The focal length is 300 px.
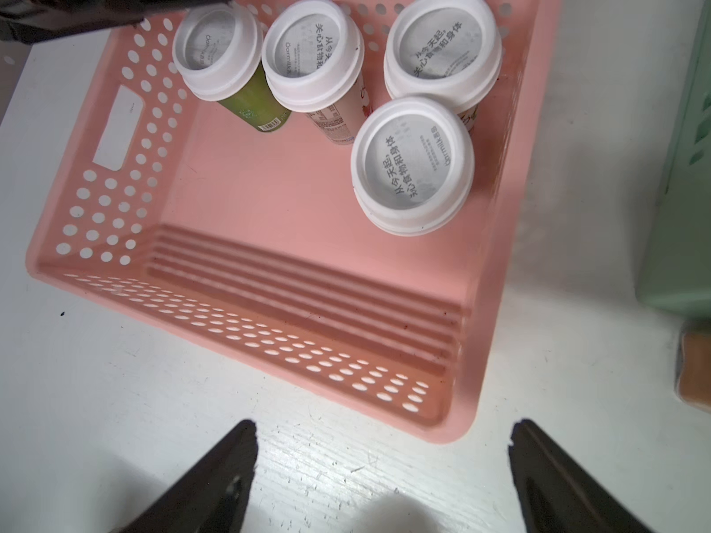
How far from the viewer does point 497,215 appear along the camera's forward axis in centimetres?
14.5

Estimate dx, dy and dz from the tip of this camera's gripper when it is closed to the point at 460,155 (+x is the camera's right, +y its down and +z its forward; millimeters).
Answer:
(47, -105, 59)

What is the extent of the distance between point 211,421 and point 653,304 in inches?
13.59

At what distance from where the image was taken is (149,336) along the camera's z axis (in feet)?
1.020

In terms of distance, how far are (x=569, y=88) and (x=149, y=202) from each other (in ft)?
1.257

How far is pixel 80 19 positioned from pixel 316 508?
34.2 centimetres

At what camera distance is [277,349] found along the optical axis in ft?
0.641

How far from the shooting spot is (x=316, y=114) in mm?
221

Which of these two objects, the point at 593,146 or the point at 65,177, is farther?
the point at 65,177

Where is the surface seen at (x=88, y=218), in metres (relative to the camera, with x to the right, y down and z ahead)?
(-0.220, -0.038, 0.270)

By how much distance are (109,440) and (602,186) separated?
471 mm

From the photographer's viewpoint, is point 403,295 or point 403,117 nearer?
point 403,117

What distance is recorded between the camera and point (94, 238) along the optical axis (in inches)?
10.92

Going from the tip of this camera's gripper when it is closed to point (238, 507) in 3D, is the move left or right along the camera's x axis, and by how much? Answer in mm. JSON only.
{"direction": "left", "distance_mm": 43}

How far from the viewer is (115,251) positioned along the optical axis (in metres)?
0.294

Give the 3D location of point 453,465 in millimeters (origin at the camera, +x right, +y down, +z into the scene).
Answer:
(70, 131, 207)

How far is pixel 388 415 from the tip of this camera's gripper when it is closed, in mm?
53

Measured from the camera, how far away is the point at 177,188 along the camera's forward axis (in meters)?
0.325

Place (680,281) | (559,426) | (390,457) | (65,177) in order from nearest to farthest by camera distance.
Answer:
(680,281) → (559,426) → (390,457) → (65,177)

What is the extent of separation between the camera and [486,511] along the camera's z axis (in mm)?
196

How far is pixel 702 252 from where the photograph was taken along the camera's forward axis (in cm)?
13.4

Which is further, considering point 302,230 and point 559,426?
point 302,230

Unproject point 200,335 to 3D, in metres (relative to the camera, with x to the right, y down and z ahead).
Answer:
(-0.091, 0.038, 0.189)

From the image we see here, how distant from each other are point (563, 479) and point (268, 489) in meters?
0.251

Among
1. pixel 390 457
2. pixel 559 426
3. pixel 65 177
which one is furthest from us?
pixel 65 177

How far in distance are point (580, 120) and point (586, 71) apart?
0.126ft

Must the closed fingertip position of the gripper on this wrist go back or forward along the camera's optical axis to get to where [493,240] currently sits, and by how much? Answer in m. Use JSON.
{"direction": "forward", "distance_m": 0.049}
